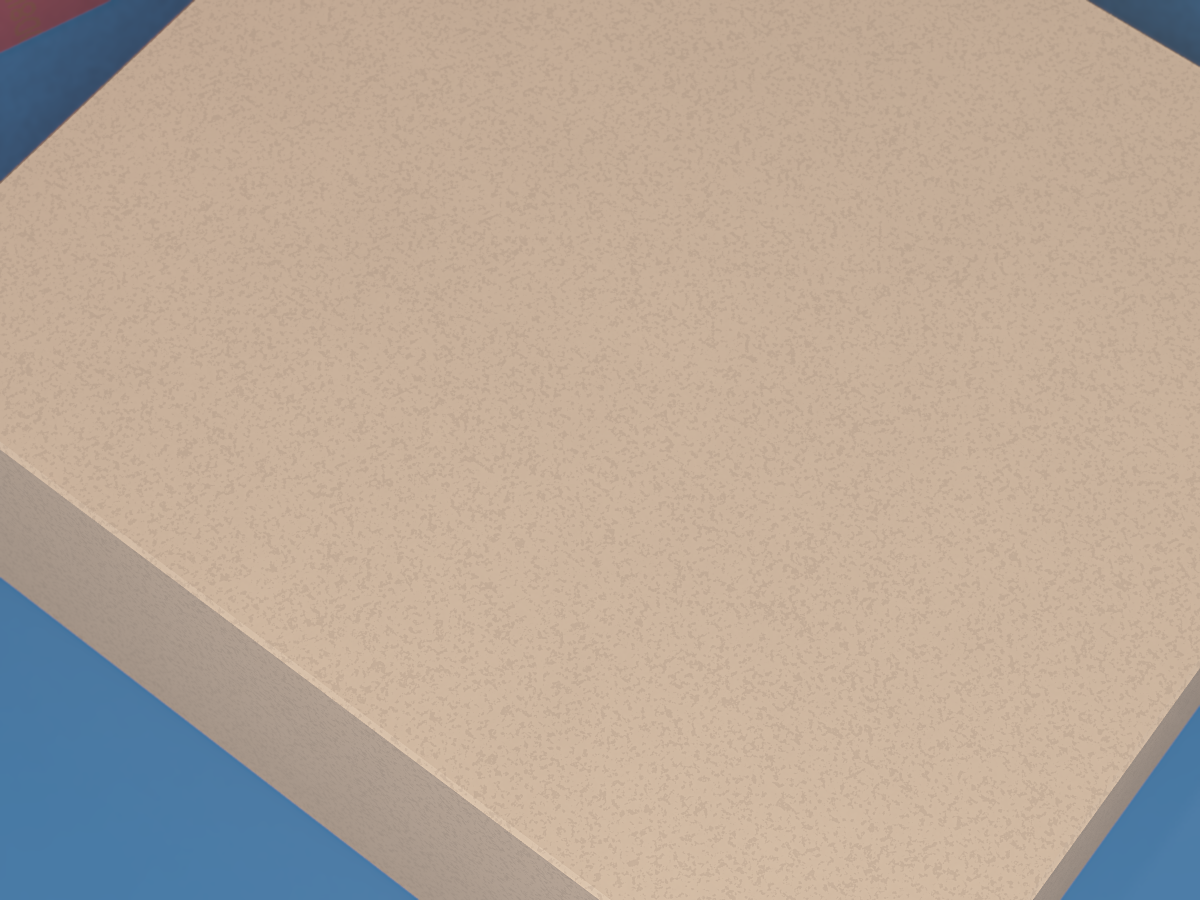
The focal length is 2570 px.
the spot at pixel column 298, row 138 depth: 43cm
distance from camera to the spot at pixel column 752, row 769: 38cm
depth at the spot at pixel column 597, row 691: 38cm
